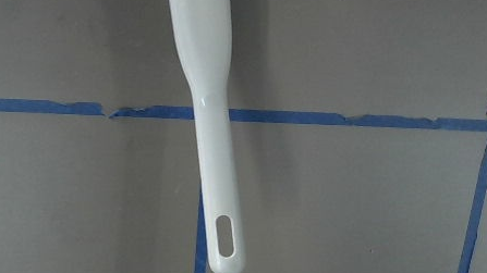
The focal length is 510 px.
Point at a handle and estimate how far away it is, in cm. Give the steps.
Location: (215, 149)
Endpoints: (202, 186), (237, 183)
Size in the image = √((237 - 202)² + (186 - 183)²) = 35 px
Physical size ≈ 2.3 cm
Depth = focal length × physical size / size in the image = 510 × 2.3 / 35 = 33.5 cm
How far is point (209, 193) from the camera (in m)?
0.33
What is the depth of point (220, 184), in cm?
33.2
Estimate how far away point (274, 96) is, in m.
0.39
